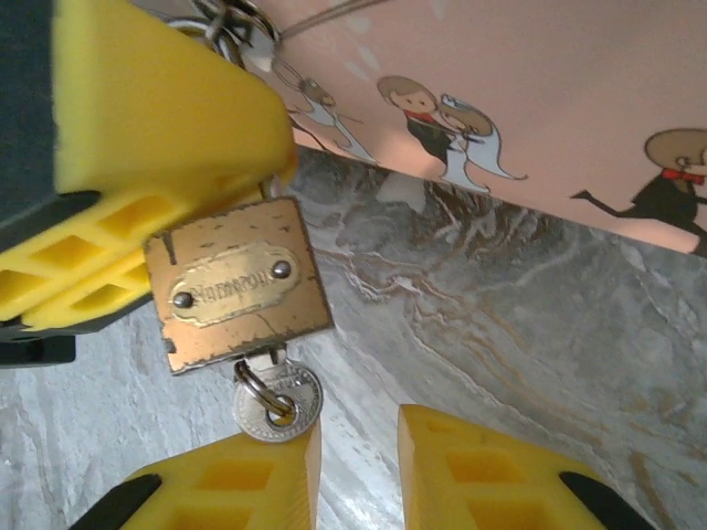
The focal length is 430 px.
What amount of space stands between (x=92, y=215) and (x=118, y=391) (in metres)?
0.20

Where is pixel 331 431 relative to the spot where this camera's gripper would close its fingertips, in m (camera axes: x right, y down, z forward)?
(-0.009, 0.022, 0.056)

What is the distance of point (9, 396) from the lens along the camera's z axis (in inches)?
12.32

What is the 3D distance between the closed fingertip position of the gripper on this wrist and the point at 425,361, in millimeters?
48

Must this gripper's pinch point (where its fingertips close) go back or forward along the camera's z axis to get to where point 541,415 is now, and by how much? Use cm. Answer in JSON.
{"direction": "forward", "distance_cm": 2.0}

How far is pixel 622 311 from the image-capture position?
10.9cm

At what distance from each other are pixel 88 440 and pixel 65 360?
0.491 ft

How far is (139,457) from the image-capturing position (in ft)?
0.68

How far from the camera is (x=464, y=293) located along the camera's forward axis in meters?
0.14

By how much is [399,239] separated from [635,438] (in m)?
0.09

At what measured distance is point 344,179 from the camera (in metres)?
0.18

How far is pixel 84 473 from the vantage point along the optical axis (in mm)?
229

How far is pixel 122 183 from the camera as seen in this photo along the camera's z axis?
61 millimetres

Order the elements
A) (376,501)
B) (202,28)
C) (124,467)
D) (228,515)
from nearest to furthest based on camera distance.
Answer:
1. (228,515)
2. (202,28)
3. (376,501)
4. (124,467)

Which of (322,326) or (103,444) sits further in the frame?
(103,444)

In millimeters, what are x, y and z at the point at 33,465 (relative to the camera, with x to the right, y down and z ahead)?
(-199, 124, 264)

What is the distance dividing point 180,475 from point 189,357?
18 millimetres

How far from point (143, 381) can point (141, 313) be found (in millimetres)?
39

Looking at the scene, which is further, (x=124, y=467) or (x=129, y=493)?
(x=124, y=467)

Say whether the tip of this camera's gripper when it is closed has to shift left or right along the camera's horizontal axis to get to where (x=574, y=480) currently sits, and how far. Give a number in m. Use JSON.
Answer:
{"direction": "right", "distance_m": 0.030}

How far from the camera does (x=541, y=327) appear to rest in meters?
0.12

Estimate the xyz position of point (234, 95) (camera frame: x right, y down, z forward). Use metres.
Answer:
(-0.021, -0.030, 0.075)

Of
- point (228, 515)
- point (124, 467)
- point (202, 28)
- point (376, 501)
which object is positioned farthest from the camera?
point (124, 467)

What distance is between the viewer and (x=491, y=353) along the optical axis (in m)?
0.12

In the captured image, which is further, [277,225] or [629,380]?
[629,380]

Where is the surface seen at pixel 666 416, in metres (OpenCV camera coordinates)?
(0.072, 0.035, 0.098)
